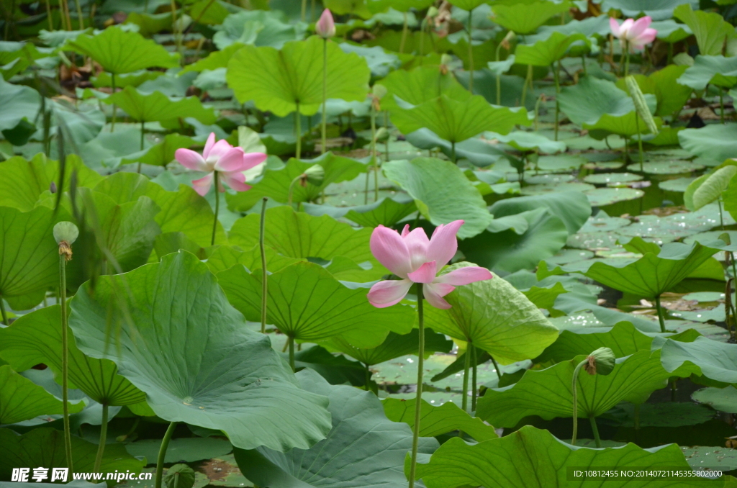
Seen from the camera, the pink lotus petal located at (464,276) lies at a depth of 1.67 m.
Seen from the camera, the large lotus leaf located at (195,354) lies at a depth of 1.79 m.
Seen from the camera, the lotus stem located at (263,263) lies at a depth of 1.97 m.
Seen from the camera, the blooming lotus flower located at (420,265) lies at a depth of 1.69 m.
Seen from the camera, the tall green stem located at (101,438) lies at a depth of 1.83 m.
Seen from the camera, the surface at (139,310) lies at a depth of 1.78 m.
